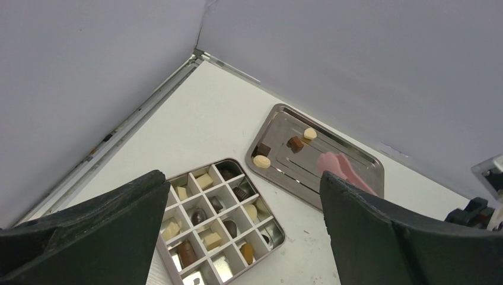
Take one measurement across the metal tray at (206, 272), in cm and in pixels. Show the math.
Actual size ≈ 18.6 cm
Edge pixels: (160, 255), (259, 192)
Size in the image = √((259 − 160)² + (255 − 192)²) = 117 px
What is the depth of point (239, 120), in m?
0.633
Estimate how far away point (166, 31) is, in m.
0.550
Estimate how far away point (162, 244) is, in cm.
37.2
